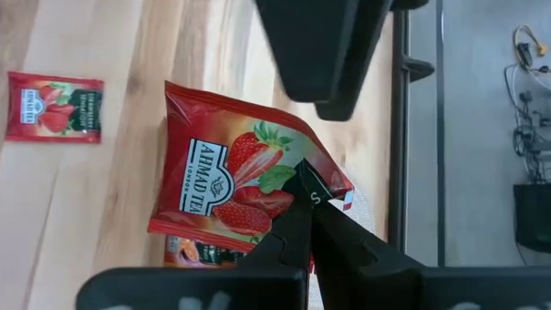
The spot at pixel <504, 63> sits 241.7cm from the camera.
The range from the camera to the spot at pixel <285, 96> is 41.3cm.
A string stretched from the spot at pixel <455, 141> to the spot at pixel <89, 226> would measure 223.4cm.
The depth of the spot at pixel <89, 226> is 29.4cm.
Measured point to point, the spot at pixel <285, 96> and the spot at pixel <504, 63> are 284.2cm apart.
